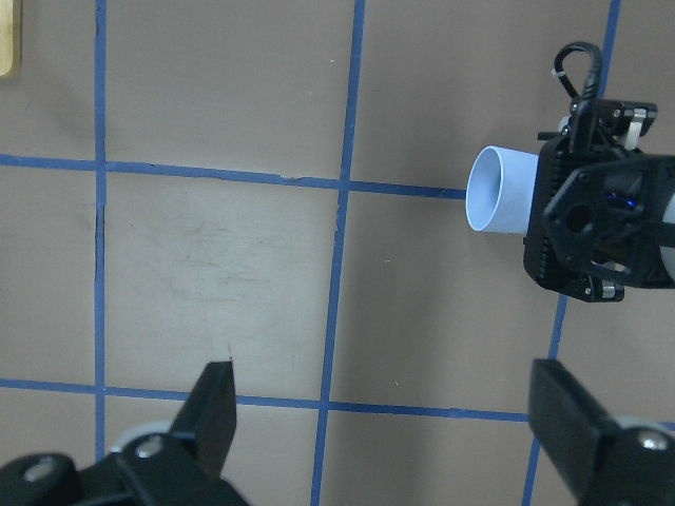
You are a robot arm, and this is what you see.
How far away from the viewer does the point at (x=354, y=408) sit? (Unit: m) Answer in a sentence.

The distance between the lens and the point at (x=354, y=408) is 0.534 meters.

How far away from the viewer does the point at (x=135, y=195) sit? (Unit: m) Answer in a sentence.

The distance between the lens and the point at (x=135, y=195) is 0.489 meters.

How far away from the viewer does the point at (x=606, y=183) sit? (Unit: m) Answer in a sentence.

The distance between the lens and the point at (x=606, y=183) is 0.281 meters.

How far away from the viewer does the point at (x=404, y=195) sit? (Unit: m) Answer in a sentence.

The distance between the lens and the point at (x=404, y=195) is 0.495 meters.

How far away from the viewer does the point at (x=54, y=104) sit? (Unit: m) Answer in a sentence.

The distance between the lens and the point at (x=54, y=104) is 0.472 meters.

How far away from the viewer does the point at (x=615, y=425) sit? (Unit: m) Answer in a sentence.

The distance between the lens and the point at (x=615, y=425) is 0.109 meters.

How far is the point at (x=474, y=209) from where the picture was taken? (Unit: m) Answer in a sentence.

From the lens, the point at (x=474, y=209) is about 0.481 meters away.

